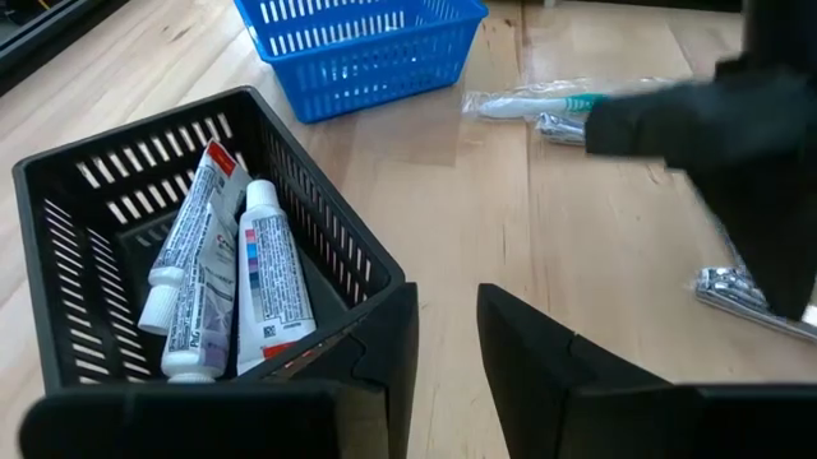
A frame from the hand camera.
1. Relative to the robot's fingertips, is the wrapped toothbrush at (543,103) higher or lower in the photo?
Higher
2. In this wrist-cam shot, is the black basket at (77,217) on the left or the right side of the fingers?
Left
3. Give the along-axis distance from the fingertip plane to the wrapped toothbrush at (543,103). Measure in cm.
Approximately 21.0 cm
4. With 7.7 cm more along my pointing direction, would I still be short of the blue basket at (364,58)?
Yep
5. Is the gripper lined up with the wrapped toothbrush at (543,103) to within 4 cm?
Nope
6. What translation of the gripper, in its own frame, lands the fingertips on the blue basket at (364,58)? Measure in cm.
4.1 cm to the left; 7.1 cm up; 18.8 cm forward
